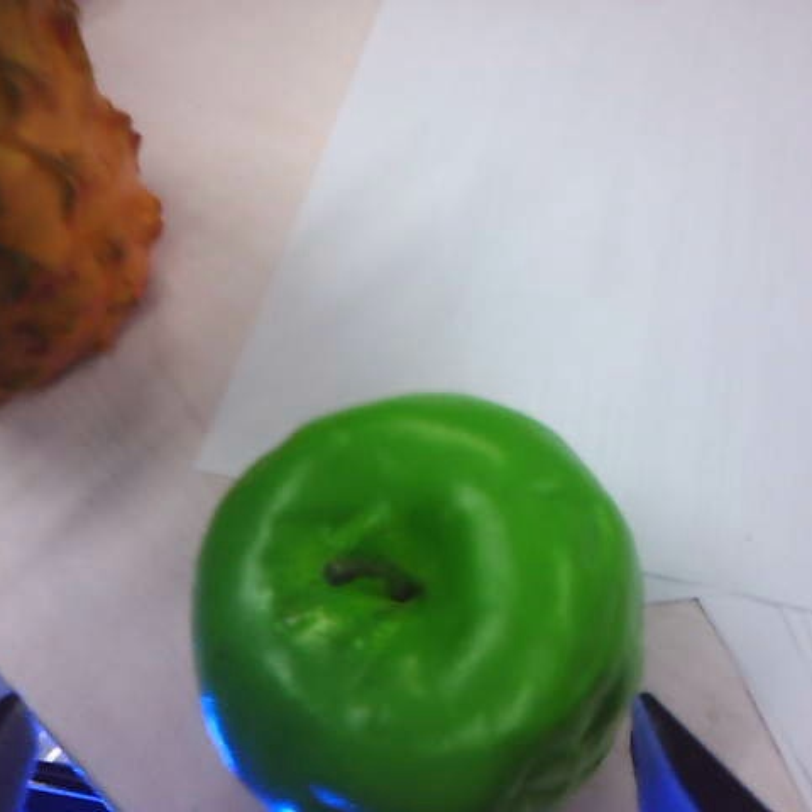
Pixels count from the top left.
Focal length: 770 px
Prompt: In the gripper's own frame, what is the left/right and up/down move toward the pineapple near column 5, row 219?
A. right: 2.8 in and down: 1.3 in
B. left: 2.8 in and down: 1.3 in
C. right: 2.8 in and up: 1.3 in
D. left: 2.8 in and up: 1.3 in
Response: D

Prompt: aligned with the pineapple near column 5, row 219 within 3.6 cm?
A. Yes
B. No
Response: B

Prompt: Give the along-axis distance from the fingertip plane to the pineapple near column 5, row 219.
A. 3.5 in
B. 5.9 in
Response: A

